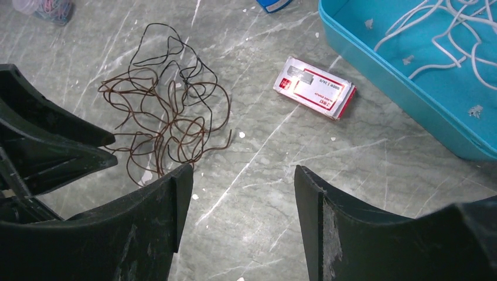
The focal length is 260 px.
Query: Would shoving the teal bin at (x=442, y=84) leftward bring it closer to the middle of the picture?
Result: yes
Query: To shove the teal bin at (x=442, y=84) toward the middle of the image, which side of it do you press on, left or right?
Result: right
